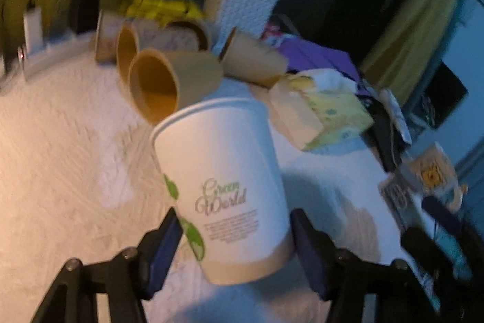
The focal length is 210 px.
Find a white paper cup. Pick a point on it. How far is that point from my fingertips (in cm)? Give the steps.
Where the fingertips would meet: pixel (234, 214), depth ≈ 13.1 cm
White paper cup: pixel (214, 151), depth ≈ 8.9 cm
Forward = object depth - fingertip depth = 8.9 - 13.1 = -4.2 cm
Right of the fingertips ≈ -0.8 cm
Down from the fingertips ≈ -3.9 cm
Straight-line distance = √(forward² + right² + down²) = √((-4.2)² + (-0.8)² + (-3.9)²) = 5.8 cm
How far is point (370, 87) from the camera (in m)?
0.367
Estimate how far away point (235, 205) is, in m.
0.087
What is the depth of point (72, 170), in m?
0.135
